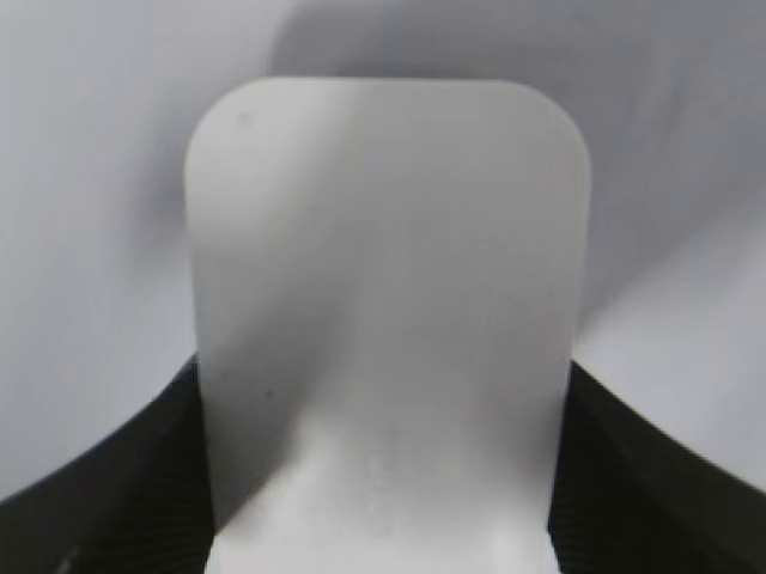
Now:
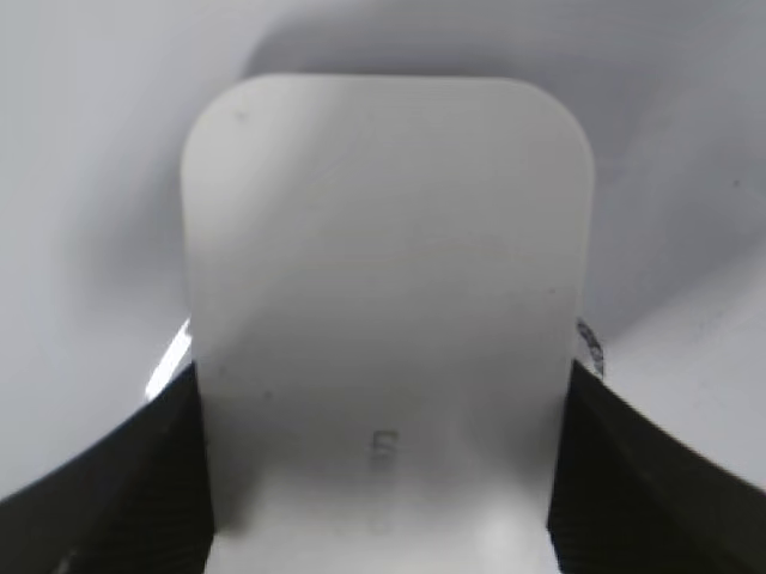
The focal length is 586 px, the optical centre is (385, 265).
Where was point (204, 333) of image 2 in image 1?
moved
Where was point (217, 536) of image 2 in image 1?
moved
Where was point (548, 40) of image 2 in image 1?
[306, 18]
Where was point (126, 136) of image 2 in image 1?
out of view
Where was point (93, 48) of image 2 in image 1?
out of view
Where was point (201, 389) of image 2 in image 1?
on the gripper
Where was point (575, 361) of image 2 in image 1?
on the gripper
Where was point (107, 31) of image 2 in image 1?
out of view
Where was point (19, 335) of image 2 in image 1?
out of view
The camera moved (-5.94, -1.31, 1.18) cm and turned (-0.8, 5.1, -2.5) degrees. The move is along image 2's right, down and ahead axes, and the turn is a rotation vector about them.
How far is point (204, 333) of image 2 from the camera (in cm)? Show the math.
In image 1: it moved, so can't triangulate
Depth ≈ 9.3 cm
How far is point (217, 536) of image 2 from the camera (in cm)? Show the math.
In image 1: it moved, so can't triangulate
Depth ≈ 10.3 cm
